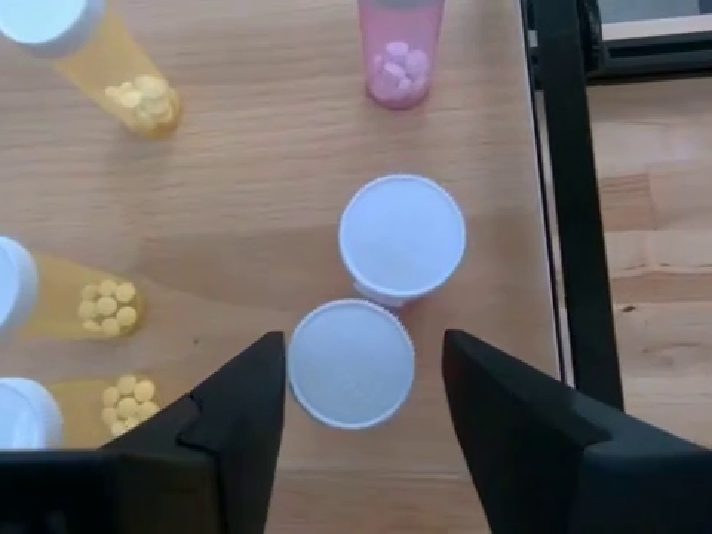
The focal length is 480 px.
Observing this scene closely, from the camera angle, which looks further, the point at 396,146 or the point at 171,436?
the point at 396,146

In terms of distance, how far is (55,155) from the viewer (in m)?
0.178

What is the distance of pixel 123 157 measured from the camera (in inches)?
6.93

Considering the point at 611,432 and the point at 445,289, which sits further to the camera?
the point at 445,289

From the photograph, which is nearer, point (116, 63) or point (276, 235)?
point (116, 63)

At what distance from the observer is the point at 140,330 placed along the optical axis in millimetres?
164

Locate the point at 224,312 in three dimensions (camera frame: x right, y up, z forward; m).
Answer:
(-0.046, -0.016, 0.164)

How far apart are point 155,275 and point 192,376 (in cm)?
3.9

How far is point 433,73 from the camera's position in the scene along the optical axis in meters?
0.171

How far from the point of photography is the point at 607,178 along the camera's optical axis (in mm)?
315

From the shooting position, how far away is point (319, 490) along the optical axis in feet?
0.502

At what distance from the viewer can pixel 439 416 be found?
155 mm

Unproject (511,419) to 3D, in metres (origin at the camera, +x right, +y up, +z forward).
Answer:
(0.024, -0.024, 0.077)

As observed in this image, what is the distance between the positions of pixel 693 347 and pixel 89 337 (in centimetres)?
32.6

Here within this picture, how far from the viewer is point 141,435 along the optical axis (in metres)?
0.060

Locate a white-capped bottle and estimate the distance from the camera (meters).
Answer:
(352, 389), 0.095 meters

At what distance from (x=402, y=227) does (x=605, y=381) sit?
0.217ft

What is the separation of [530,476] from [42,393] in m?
0.103
